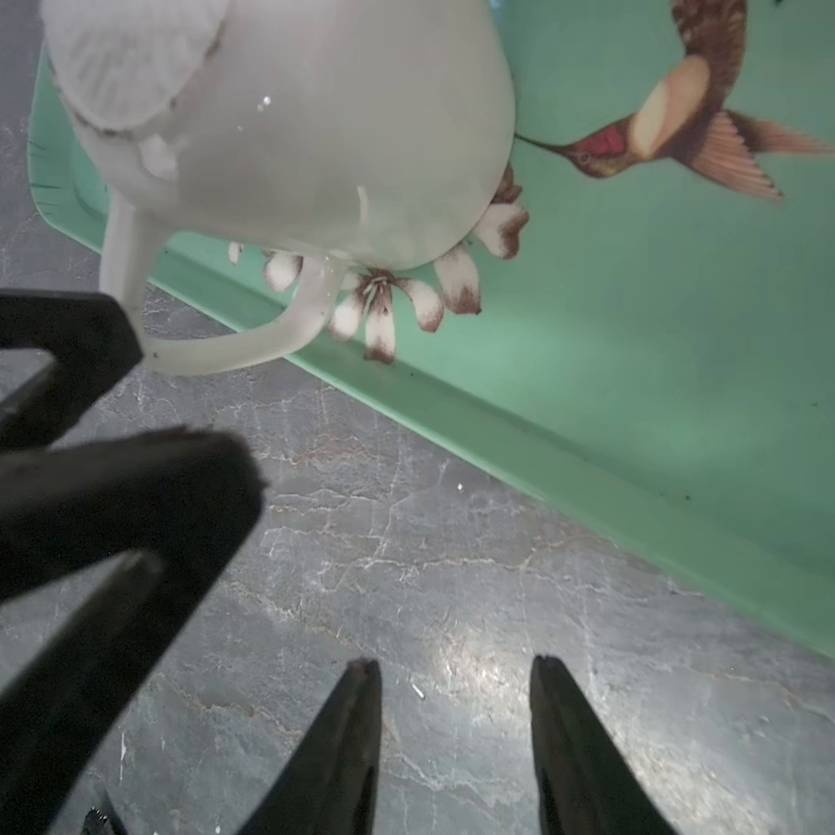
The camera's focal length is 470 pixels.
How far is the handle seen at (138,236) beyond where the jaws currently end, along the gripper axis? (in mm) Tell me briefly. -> About 46 mm, forward only.
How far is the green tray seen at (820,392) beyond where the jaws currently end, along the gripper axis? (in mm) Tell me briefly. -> About 40 mm, forward only.
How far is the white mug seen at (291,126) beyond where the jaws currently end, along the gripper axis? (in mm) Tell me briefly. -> About 36 mm, forward only.
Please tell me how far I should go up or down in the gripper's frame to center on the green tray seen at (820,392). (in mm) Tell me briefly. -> It's 43 mm up in the gripper's frame.
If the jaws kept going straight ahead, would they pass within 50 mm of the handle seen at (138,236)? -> No
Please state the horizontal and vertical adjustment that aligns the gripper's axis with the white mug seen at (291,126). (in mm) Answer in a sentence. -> It's 31 mm left and 94 mm up in the gripper's frame.
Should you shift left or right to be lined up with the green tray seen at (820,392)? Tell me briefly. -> right
